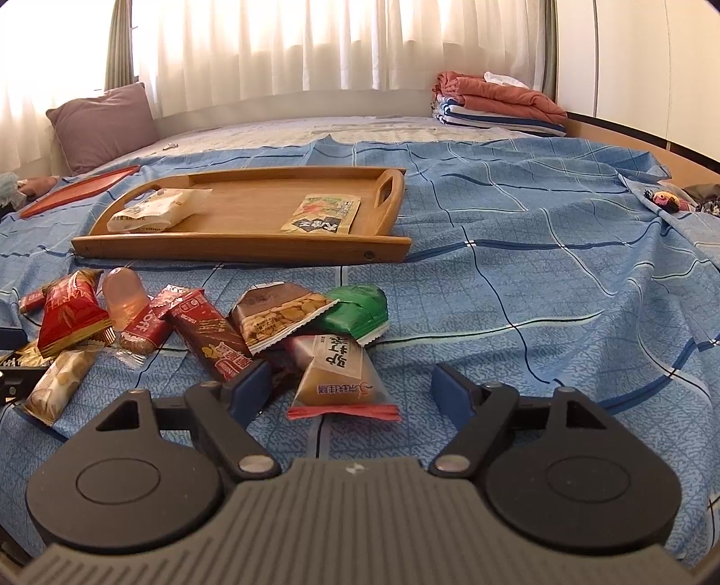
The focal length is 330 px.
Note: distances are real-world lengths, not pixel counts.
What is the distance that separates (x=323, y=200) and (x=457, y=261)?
180 mm

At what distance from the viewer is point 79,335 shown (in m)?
0.164

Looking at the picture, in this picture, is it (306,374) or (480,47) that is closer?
(306,374)

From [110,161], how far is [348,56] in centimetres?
124.6

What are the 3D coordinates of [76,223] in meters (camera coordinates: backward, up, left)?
(-0.399, 0.103, 0.457)

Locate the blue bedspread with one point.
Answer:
(540, 288)

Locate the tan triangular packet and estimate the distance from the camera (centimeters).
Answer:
[341, 373], 14.0 centimeters

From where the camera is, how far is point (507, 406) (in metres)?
0.077

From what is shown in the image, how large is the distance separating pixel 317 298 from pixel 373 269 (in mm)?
72

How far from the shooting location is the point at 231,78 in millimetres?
1417

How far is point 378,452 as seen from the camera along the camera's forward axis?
12.1 cm

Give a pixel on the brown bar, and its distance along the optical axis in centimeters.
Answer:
(211, 337), 17.0 centimeters

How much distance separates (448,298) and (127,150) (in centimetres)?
176.0

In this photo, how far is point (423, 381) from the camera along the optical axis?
0.509ft

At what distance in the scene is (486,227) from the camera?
0.284 m

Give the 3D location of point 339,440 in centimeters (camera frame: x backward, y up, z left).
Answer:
(-12.6, -6.3, 0.7)

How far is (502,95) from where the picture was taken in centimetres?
110.3

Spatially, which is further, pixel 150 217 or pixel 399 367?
pixel 150 217

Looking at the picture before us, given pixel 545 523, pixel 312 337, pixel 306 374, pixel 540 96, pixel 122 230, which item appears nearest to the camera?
pixel 545 523

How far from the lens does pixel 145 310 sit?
0.200m
